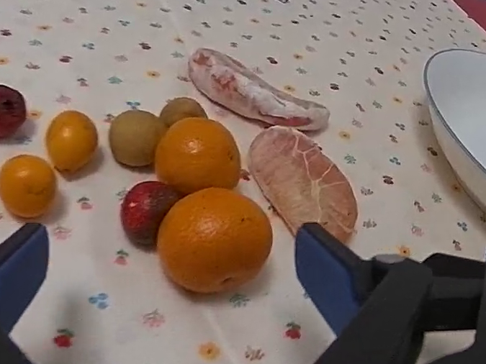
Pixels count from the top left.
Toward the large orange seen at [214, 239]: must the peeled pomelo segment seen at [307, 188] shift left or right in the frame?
left
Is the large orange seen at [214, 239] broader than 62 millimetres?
no
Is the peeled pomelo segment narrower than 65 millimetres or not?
yes
